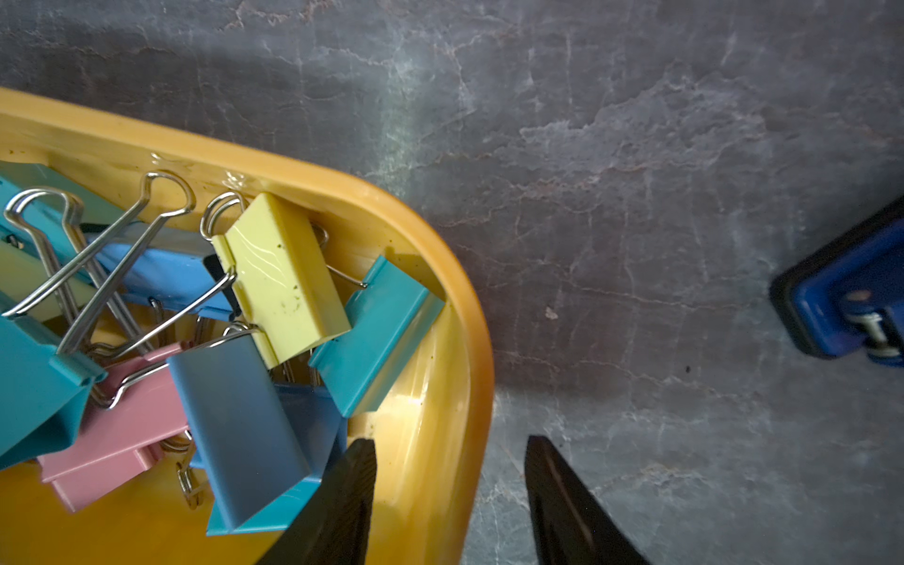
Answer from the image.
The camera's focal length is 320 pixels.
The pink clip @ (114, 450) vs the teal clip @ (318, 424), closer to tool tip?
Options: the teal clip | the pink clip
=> the teal clip
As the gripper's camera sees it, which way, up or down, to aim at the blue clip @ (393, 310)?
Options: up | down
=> up
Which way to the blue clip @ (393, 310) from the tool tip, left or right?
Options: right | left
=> left
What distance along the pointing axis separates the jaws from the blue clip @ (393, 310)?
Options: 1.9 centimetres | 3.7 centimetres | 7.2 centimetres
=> 3.7 centimetres
